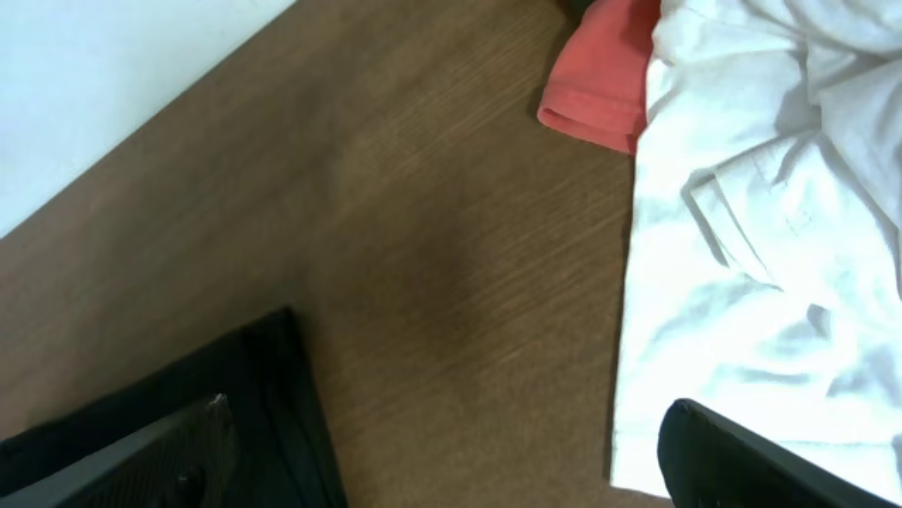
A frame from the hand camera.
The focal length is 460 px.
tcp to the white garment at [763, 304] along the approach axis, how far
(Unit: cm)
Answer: 7.7 cm forward.
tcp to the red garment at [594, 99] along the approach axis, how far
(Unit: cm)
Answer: 14.2 cm forward.
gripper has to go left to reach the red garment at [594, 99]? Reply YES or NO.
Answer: NO
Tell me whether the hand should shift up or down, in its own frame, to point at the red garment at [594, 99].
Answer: Up.
